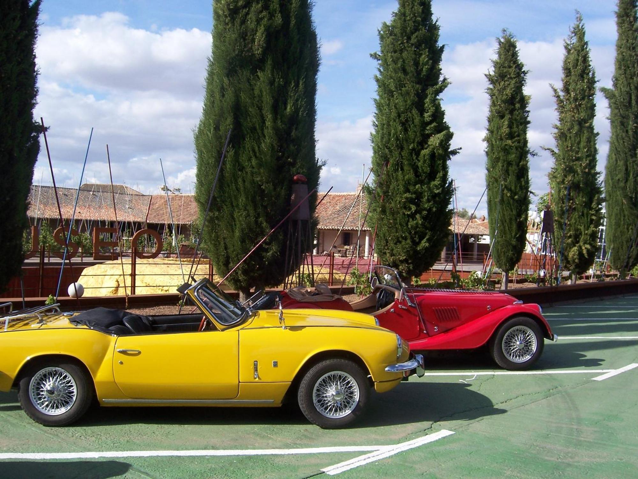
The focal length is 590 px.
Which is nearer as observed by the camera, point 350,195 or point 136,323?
point 136,323

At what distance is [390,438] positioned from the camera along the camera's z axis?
5.18 metres

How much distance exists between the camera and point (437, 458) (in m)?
4.70

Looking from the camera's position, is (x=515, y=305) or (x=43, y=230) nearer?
(x=515, y=305)

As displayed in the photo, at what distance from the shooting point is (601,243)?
3284cm

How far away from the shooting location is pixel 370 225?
13.9 meters

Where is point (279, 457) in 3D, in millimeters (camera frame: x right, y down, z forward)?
(-311, 1719, 4680)

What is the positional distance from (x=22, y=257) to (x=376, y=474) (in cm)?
614

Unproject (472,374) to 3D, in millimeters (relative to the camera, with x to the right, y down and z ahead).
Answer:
(2019, 1772, 7793)

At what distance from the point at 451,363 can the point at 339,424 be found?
360cm

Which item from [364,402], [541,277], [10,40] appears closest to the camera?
[364,402]

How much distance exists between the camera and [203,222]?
9.70m

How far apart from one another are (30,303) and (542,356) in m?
8.35

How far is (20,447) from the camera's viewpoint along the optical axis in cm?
479

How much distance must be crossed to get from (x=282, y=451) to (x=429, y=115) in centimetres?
975

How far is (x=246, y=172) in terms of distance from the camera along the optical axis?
32.8ft

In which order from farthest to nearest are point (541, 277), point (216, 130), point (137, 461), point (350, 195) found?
point (350, 195), point (541, 277), point (216, 130), point (137, 461)

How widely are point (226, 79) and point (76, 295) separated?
448 centimetres

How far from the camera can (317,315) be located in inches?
241

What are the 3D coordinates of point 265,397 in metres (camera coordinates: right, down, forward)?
(-0.48, 1.41, 5.31)

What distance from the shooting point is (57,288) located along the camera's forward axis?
9.13 meters

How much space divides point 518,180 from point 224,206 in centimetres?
994

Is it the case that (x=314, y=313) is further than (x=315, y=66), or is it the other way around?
(x=315, y=66)
